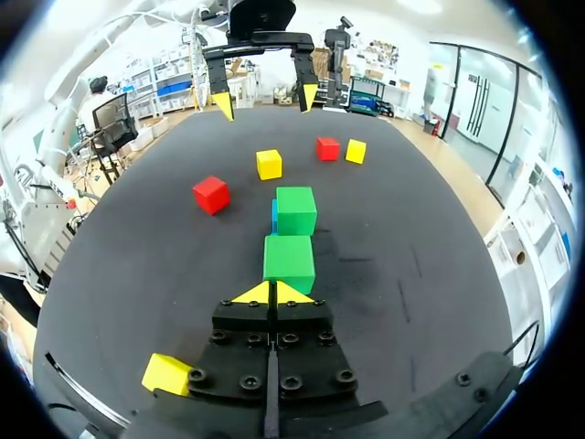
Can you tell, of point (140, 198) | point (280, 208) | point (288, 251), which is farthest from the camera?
point (140, 198)

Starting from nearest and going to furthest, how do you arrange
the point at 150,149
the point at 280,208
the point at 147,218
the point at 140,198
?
the point at 280,208
the point at 147,218
the point at 140,198
the point at 150,149

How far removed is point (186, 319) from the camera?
0.435 ft

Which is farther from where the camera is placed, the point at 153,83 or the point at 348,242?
the point at 153,83

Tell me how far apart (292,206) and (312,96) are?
0.15 meters

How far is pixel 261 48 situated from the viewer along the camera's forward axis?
0.17m

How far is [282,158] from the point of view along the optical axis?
0.31 meters

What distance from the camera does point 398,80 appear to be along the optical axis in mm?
2958

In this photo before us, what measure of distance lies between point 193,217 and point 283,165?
6.24 inches

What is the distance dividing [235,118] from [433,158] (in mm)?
2849

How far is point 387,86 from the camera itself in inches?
123.29

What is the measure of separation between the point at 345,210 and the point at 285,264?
0.467 feet

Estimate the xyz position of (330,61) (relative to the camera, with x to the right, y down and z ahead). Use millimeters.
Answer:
(616, -1879, 1789)

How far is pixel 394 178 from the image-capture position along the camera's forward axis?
0.28 m

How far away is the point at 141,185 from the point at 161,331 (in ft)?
0.84

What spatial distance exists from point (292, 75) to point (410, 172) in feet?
12.89

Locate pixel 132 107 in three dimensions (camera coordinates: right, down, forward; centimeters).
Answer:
(-317.9, -228.5, 277.1)

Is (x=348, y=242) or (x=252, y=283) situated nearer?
(x=252, y=283)

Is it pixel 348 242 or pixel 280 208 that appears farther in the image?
pixel 348 242

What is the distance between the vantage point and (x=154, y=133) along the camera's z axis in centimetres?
241.1

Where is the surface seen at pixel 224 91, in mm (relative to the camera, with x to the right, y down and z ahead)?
(-63, -137, 179)

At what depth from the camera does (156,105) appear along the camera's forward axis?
10.379ft

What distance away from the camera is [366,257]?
0.584 feet
